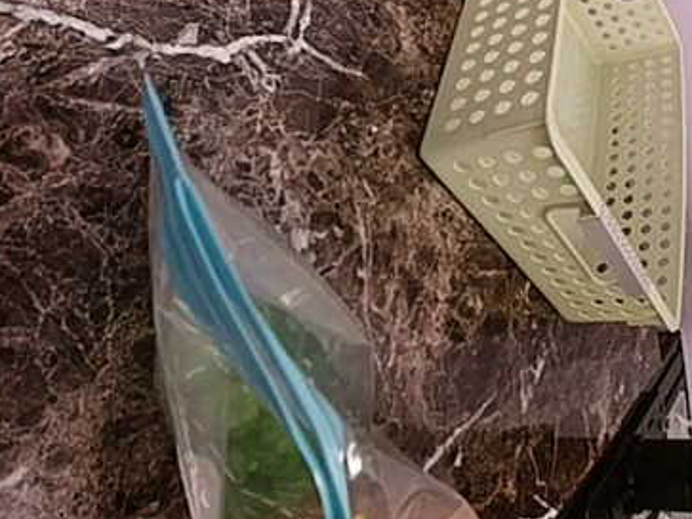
I want to know how far point column 578, row 103 is from the camera.
A. 11.6 in
B. 19.8 in
B

Camera distance of point column 94, row 147?
A. 14.6 in
B. 8.3 in
C. 25.5 in
D. 4.7 in
B

Am I right that point column 479, row 12 is closer to the camera than point column 132, row 21, or not?
A. Yes
B. No
B

how far away is point column 391, row 12 from the camera in this shot
A. 9.3 in
B. 19.1 in
C. 13.3 in
D. 6.5 in
C

